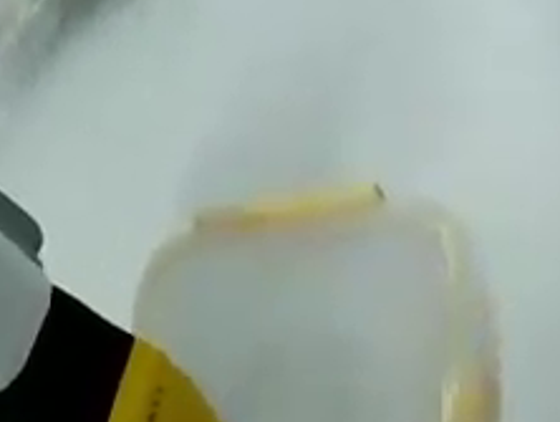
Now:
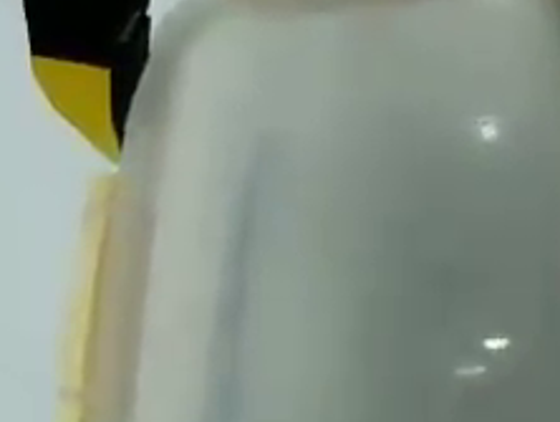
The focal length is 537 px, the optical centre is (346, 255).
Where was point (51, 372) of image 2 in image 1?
out of view
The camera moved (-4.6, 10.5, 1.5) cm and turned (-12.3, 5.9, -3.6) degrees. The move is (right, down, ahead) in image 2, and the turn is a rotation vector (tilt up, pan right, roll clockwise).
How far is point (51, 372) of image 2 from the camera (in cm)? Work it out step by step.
Same point in image 1: out of view, so can't triangulate
Depth by eye ≈ 19.2 cm
